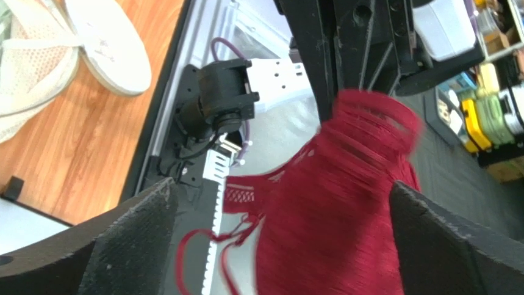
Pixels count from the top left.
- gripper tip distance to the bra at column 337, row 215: 3 cm
